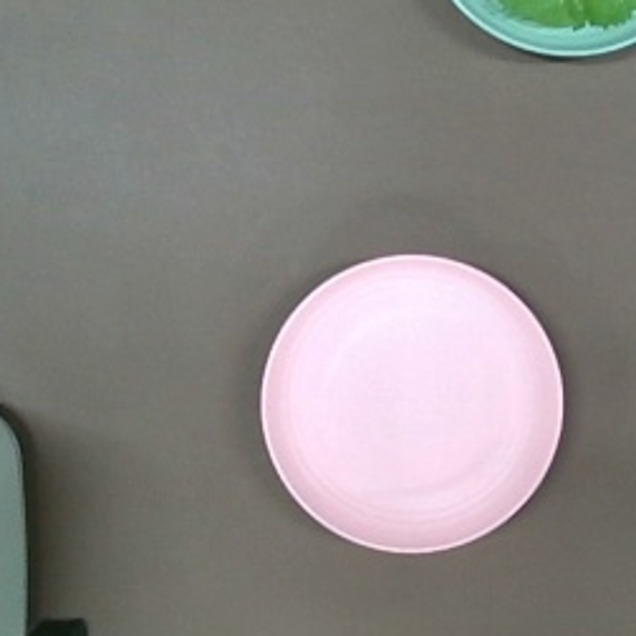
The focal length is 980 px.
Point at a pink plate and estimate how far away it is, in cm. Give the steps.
Location: (412, 377)
Opposite edges: (263, 403), (561, 403)
Size in pixels = 561 − 263 = 298 px
Physical size ≈ 19.7 cm
Distance from the camera = focal length × physical size / size in pixels = 980 × 19.7 / 298 = 64.8 cm
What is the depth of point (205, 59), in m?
0.644
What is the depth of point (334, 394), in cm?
66.0
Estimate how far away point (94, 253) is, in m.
0.654
